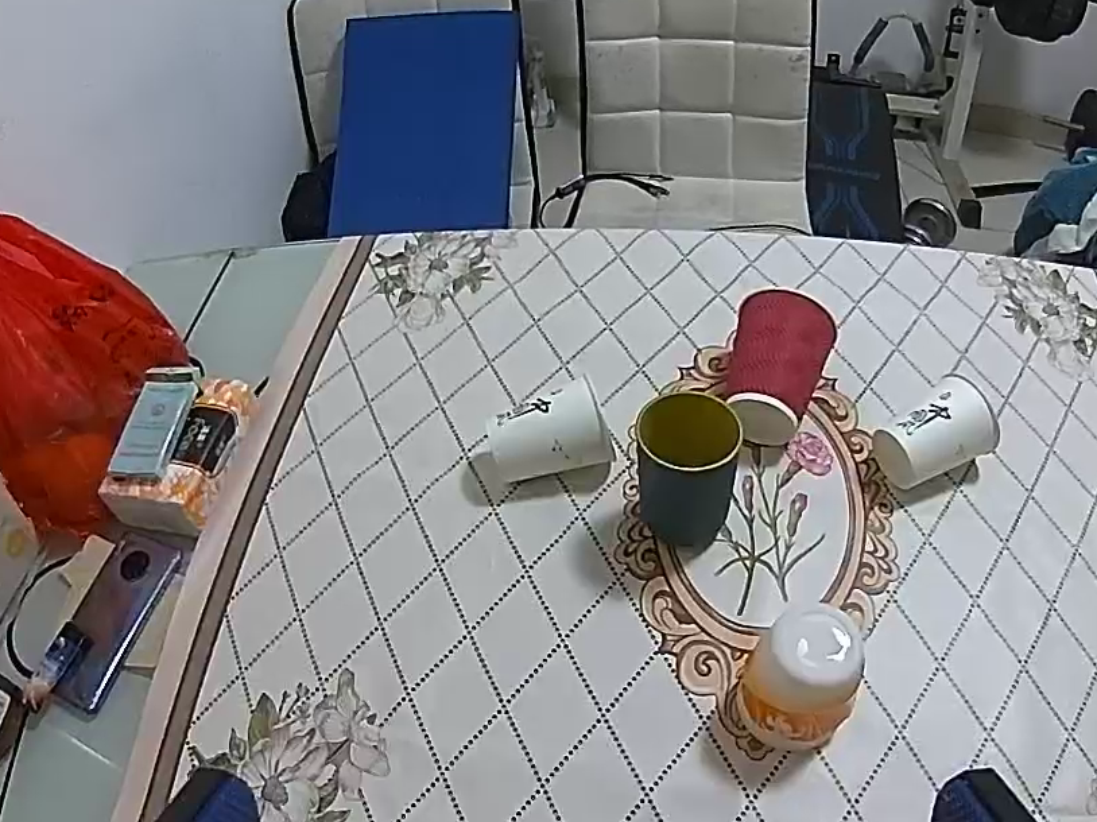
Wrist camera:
Sweeping a vertical line from the image's left edge toward its right, would it reach the red cup seen at <783, 332> before the white cup seen at <948, 429>?

yes

Suppose the red cup seen at <783, 332> stays put and the white cup seen at <948, 429> is blown away from it. Would the white cup seen at <948, 429> drift to the right in the photo?

yes

Pushing the red bag seen at <42, 344> rightward: does that bring it nearer the image centre?

yes

